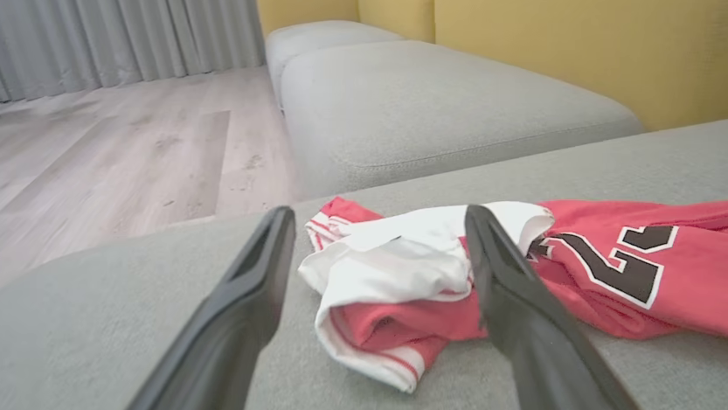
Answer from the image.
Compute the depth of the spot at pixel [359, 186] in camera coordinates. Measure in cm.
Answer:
62 cm.
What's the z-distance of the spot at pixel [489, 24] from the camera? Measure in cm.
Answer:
That's 120 cm.
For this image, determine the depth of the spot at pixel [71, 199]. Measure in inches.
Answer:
56 in, roughly.
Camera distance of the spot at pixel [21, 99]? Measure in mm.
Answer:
Roughly 3147 mm from the viewpoint.
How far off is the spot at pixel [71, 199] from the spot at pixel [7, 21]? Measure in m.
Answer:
That's roughly 2.46 m.
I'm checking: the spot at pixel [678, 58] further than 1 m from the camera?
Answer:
no
